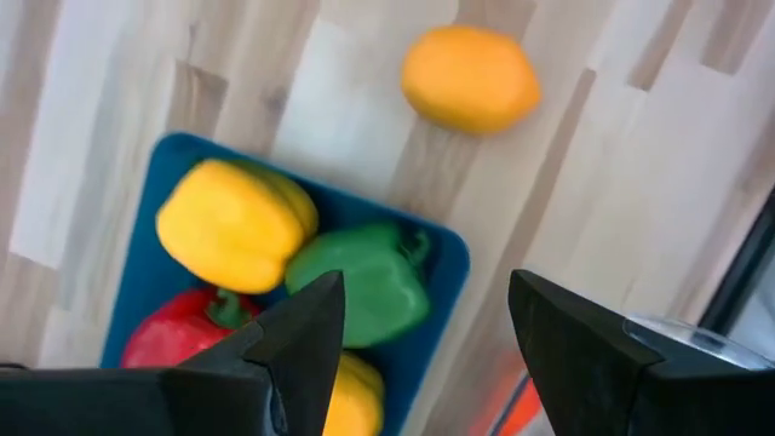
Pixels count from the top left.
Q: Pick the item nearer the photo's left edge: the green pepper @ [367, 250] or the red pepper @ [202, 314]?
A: the red pepper
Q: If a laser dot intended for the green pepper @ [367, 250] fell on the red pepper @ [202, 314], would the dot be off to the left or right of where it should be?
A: left
